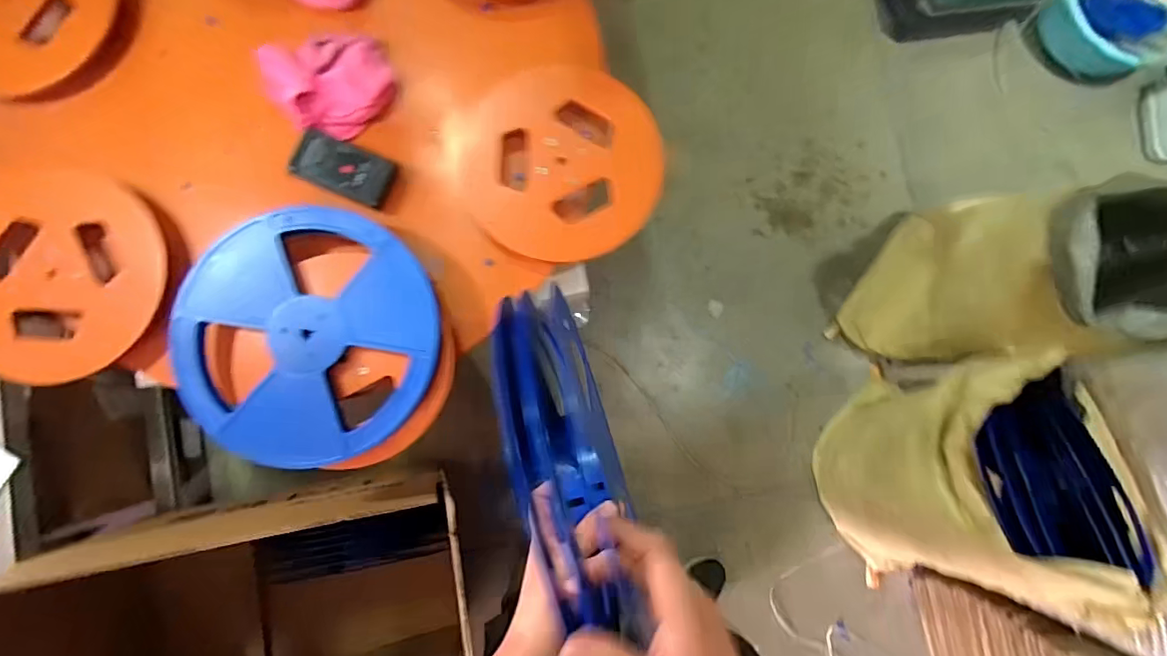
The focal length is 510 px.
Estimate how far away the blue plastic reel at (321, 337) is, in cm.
66.3
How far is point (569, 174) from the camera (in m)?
0.679
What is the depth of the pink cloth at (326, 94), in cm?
71.1
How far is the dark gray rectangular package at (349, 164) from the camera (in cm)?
70.0
